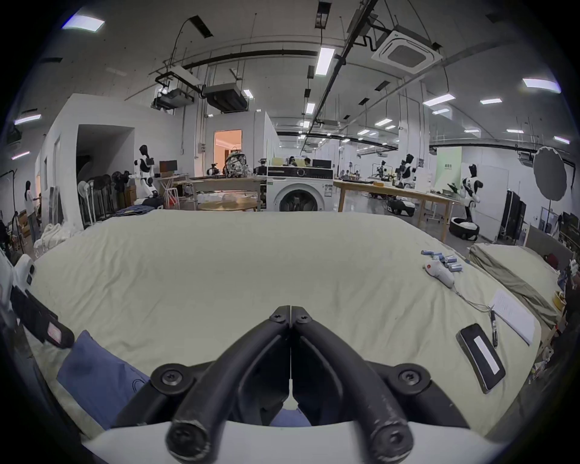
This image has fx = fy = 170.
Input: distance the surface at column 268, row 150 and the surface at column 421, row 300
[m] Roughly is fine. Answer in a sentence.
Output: The vector from the surface at column 268, row 150 to the surface at column 421, row 300 has a length of 7.30m.
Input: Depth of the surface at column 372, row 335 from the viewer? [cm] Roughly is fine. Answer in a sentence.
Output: In this image, the depth of the surface at column 372, row 335 is roughly 24cm.
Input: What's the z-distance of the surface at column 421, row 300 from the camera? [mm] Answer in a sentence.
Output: The distance between the lens and the surface at column 421, row 300 is 305mm.
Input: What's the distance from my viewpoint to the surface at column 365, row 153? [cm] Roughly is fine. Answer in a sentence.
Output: The surface at column 365, row 153 appears at a camera distance of 687cm.
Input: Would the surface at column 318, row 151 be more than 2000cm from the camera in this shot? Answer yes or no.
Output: No
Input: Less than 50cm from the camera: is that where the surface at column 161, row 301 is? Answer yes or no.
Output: Yes
